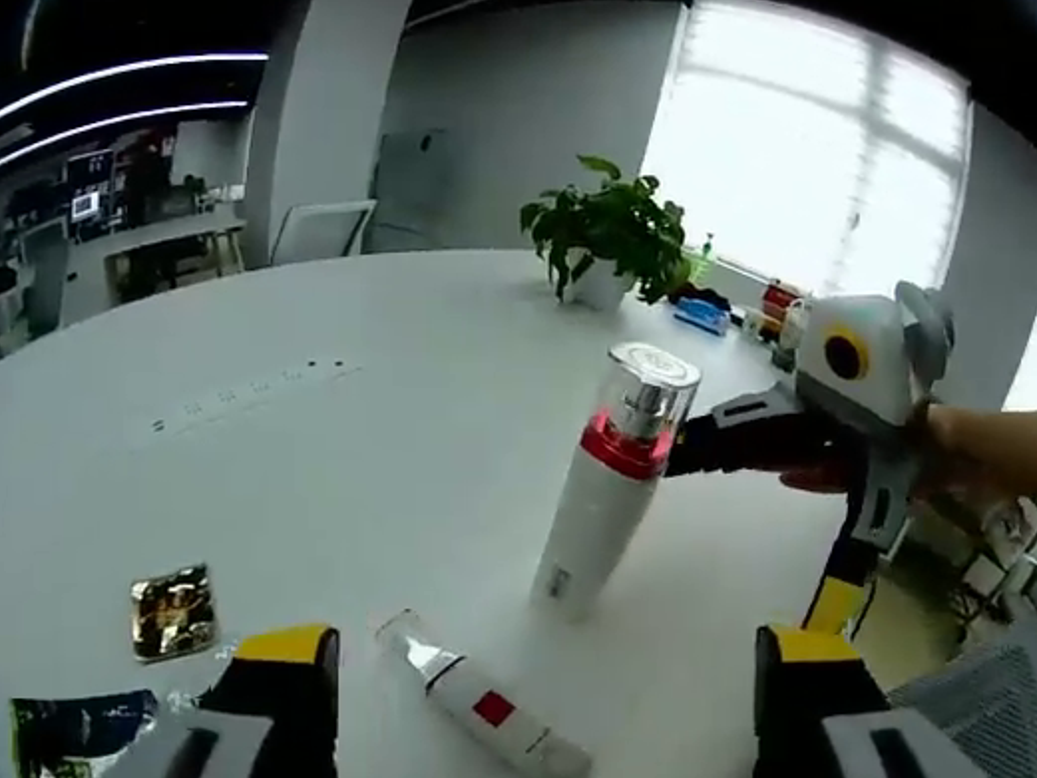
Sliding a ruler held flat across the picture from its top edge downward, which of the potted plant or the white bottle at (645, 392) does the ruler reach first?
The potted plant
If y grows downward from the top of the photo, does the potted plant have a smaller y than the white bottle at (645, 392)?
Yes
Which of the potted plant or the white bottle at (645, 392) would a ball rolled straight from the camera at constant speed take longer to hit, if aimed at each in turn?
The potted plant
